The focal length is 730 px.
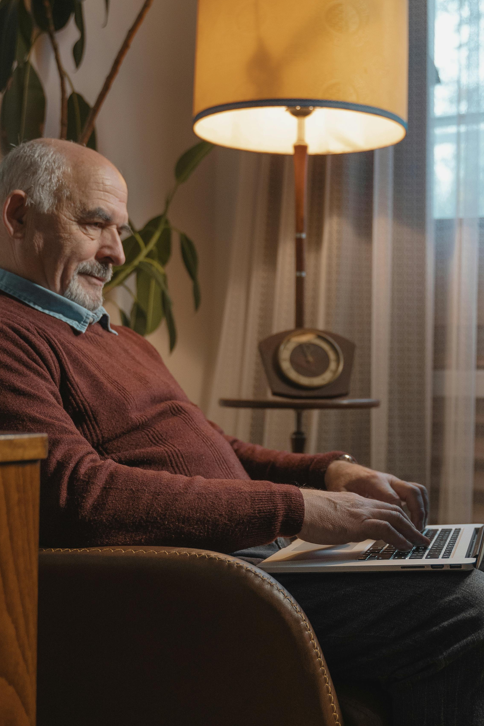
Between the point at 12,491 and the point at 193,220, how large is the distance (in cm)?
204

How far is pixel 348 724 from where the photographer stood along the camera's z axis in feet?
2.73

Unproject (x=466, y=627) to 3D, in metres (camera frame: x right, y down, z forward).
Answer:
(0.27, 0.31, 0.88)

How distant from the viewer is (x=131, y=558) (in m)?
0.82

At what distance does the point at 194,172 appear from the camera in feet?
8.37

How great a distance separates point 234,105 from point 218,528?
103 centimetres

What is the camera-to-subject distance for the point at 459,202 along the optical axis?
201cm

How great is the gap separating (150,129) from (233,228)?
0.46 meters

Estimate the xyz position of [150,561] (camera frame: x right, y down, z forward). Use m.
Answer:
(-0.10, 0.22, 0.81)

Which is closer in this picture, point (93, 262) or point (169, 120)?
point (93, 262)

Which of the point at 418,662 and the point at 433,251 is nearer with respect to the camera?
the point at 418,662

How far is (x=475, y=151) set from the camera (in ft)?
6.47

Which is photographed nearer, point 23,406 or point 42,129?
point 23,406

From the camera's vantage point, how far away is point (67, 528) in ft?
2.95

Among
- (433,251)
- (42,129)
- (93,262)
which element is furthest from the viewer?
(433,251)

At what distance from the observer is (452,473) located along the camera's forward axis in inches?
79.2

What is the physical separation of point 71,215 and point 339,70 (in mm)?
731

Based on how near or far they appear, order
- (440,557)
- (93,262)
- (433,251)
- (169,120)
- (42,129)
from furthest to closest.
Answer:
(169,120)
(433,251)
(42,129)
(93,262)
(440,557)

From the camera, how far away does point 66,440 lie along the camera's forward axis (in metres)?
0.93

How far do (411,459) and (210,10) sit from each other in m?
1.30

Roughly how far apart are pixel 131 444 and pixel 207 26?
108 cm

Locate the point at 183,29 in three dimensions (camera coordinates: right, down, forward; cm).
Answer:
(-20, -115, 249)

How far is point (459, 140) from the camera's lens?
1.99 m
